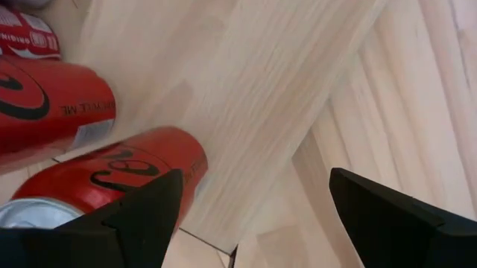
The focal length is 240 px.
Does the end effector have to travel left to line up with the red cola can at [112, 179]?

Yes.

